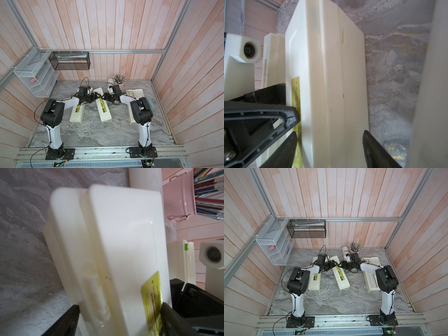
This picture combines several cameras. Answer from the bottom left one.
Prompt: Looking at this frame, how far are the fingertips from the white plastic wrap roll at 145,178?
a) 45.9 cm
b) 22.2 cm
c) 15.5 cm
d) 31.9 cm
Response: b

